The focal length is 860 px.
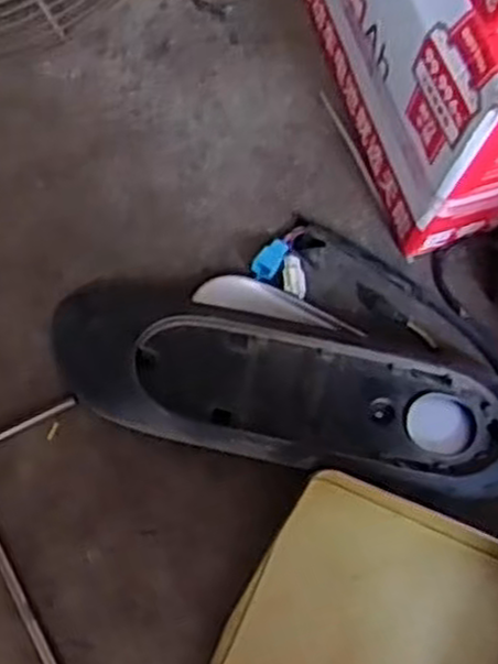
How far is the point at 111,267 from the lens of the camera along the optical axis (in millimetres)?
698

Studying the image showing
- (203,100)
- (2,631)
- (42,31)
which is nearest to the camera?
(2,631)

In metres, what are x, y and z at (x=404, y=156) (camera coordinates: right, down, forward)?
(0.116, -0.130, 0.672)

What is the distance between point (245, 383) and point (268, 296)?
0.262ft

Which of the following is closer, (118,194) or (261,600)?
(261,600)

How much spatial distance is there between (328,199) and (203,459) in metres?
0.253

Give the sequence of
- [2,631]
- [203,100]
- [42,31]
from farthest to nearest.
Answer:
1. [203,100]
2. [42,31]
3. [2,631]

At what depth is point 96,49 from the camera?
76.9 cm

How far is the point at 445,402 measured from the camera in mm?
665

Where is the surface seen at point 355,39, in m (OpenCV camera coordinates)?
(0.082, -0.228, 0.707)

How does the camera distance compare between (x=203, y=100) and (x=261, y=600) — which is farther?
(x=203, y=100)

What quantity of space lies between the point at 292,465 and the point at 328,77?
0.352 metres

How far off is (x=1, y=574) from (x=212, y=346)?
9.08 inches

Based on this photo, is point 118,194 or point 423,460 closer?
point 423,460

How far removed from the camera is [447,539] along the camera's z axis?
642 millimetres

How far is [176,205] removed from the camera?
0.719 metres

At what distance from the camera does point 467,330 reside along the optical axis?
718mm

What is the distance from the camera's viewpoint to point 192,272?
0.699m

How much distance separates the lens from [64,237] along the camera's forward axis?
0.704 meters

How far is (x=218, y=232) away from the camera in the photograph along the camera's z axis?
0.723 m

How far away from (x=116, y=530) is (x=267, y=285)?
224 millimetres

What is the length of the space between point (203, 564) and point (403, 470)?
0.164m

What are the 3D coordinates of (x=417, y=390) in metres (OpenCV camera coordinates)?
(0.125, 0.045, 0.653)
